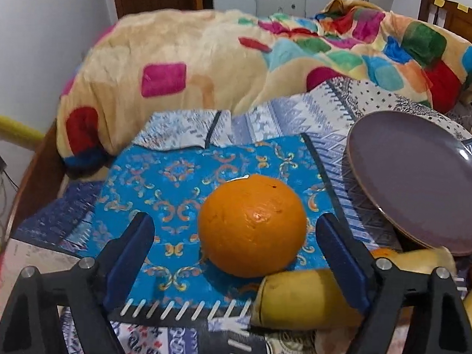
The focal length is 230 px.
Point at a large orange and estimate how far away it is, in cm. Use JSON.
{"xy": [253, 220], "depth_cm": 11.3}
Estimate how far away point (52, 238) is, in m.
0.250
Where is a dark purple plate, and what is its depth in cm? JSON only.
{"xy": [429, 186], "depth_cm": 16.8}
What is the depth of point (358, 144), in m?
0.198
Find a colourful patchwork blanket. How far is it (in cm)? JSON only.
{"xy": [161, 60], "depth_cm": 44.0}
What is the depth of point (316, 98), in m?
0.361
